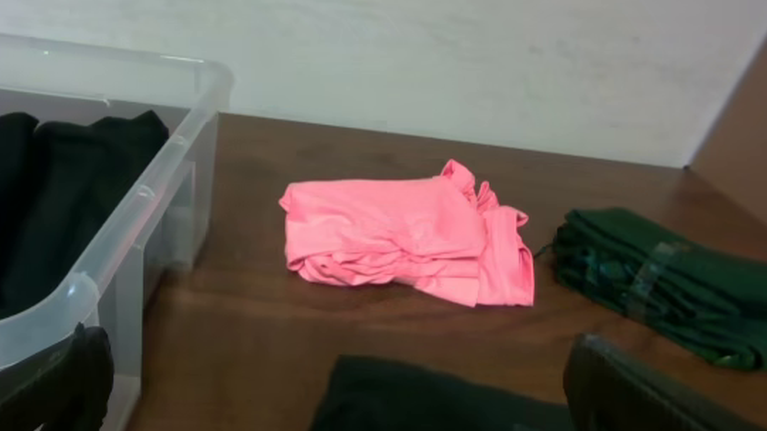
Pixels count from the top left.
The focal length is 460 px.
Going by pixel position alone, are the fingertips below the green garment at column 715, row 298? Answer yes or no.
Yes
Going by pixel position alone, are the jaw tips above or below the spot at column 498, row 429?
Above
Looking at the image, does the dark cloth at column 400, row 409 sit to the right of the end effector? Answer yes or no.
Yes
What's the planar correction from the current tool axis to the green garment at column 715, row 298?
27.2 centimeters right / 13.1 centimeters down
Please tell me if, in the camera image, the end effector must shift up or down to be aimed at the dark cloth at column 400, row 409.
Down
